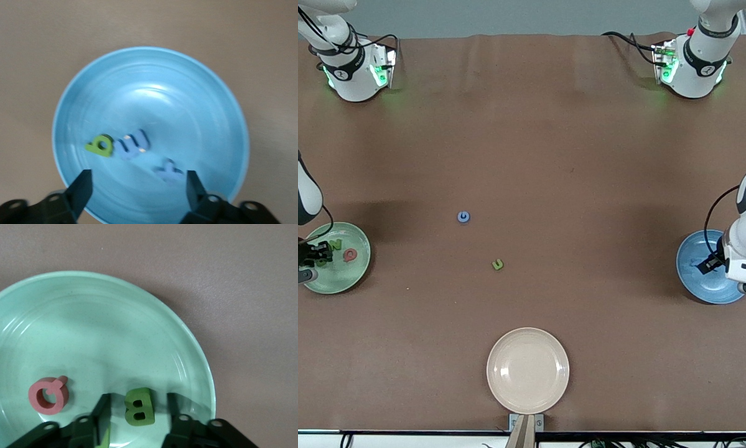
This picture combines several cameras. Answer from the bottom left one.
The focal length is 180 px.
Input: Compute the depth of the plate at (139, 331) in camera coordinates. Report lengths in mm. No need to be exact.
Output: 139 millimeters
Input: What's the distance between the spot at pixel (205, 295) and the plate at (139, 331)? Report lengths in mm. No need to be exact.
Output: 57 millimeters
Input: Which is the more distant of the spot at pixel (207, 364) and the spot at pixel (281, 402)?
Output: The spot at pixel (281, 402)
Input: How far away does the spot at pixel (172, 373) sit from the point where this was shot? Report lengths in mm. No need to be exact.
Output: 142 millimeters
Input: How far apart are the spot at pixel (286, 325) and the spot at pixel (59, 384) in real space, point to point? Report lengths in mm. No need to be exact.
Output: 185 millimeters
